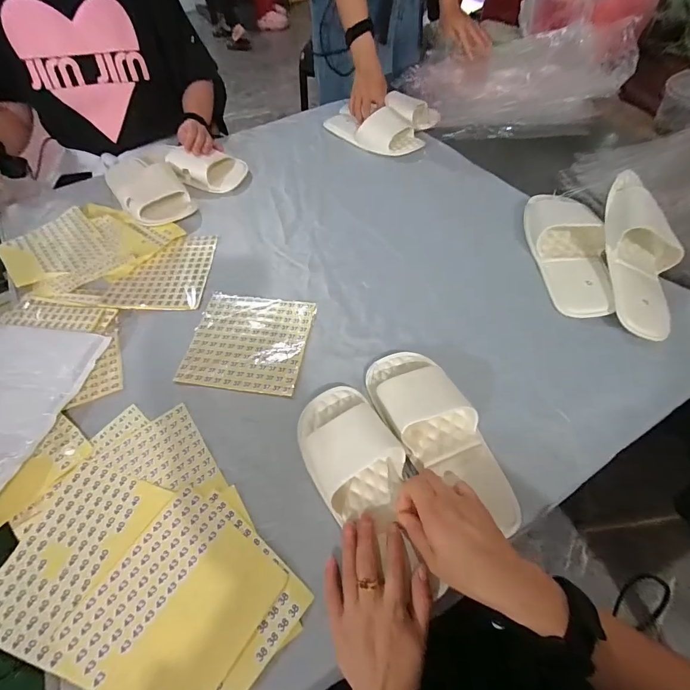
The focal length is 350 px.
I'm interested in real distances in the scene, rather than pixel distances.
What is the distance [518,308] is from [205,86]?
930 millimetres

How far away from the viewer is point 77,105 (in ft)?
2.520

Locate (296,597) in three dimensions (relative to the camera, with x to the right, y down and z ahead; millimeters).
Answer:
(-47, 246, 346)

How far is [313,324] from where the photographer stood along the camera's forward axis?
52.7 cm

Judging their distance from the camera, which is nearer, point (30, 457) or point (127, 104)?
point (30, 457)

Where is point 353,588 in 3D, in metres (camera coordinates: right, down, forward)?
(0.008, 0.225, 0.328)

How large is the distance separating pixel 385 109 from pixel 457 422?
72.6 cm

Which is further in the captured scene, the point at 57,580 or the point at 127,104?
the point at 127,104

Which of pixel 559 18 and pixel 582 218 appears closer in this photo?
pixel 582 218

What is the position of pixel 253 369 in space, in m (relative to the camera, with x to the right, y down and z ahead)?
(-0.126, 0.034, 0.490)

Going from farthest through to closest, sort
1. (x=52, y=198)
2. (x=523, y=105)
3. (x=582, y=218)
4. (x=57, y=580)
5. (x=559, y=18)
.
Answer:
(x=559, y=18), (x=523, y=105), (x=52, y=198), (x=582, y=218), (x=57, y=580)

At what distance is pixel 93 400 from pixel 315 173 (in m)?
0.579

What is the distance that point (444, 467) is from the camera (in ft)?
1.296

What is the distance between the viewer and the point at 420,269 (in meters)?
0.560

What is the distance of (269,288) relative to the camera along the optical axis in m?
0.580

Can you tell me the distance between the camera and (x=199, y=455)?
0.431 metres

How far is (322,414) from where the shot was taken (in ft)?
1.418

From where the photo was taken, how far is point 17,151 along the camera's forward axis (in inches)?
32.41

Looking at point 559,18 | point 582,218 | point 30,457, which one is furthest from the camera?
point 559,18

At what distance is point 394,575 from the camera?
32.2 centimetres

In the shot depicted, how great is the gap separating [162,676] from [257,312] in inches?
16.41

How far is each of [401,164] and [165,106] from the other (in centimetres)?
60.3

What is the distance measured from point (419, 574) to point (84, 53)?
107.9 centimetres
